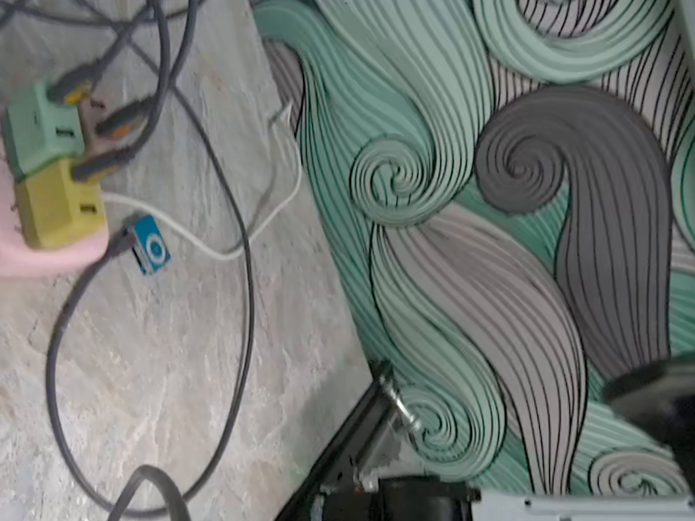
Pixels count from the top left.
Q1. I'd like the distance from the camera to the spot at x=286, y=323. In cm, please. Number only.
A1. 61.0

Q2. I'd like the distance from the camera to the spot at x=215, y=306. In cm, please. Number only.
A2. 50.3

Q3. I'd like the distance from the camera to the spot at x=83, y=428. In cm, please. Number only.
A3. 33.7

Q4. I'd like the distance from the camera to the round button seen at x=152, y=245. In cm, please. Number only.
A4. 42.9

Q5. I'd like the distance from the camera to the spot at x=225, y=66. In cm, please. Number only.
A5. 62.8

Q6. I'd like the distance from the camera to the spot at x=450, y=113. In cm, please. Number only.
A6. 75.9

